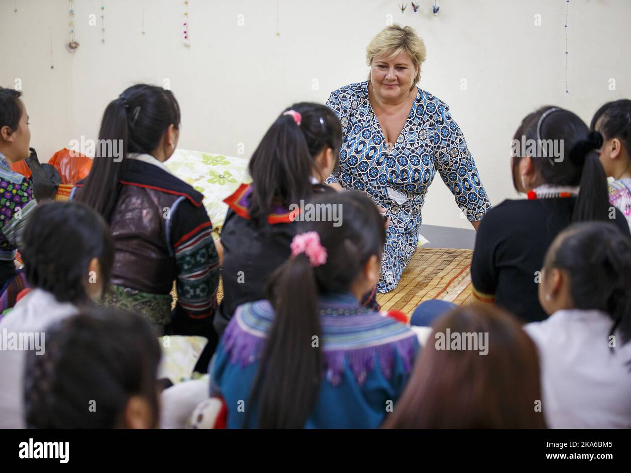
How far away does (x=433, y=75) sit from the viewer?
13.6ft

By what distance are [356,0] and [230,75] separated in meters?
0.92

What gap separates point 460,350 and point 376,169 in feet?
7.00

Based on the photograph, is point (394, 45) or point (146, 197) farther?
point (394, 45)

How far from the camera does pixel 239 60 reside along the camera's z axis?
4.42 meters

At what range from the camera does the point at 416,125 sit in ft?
10.1

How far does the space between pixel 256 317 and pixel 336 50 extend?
126 inches

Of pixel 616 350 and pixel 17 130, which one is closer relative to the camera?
pixel 616 350

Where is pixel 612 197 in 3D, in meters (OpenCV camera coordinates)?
(0.91, -0.12, 2.15)

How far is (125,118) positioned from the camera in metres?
1.89

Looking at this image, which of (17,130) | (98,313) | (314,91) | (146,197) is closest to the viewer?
(98,313)

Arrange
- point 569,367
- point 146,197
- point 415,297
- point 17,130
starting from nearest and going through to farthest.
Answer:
point 569,367
point 146,197
point 17,130
point 415,297

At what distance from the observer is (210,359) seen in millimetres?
1969

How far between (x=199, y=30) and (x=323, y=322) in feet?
11.6

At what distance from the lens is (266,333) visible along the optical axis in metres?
1.30

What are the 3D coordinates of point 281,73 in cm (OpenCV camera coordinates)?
(-21, -101, 437)

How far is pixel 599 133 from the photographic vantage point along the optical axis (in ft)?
5.72

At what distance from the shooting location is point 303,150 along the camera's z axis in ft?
5.92

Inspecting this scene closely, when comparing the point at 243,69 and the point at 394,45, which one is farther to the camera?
the point at 243,69

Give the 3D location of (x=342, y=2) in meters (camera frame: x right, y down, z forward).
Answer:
(0.16, -1.38, 4.16)

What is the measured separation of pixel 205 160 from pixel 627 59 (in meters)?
2.35

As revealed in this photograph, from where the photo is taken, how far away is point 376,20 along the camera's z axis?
4.12 m

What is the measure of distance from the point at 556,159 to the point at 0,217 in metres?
1.62
